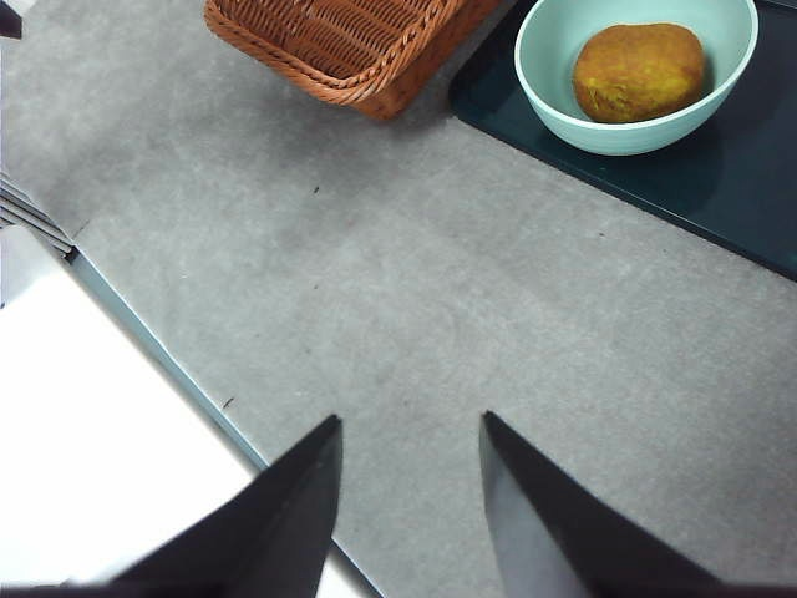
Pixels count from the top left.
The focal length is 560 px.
### Where is the kiwifruit at column 638, row 74 left-right relative to the gripper fingers, and how far? Tell me briefly.
Should be 12.2 cm right.

### What's the distance to the kiwifruit at column 638, row 74 from the camera position? Tell me briefly.
It's about 30.2 cm away.

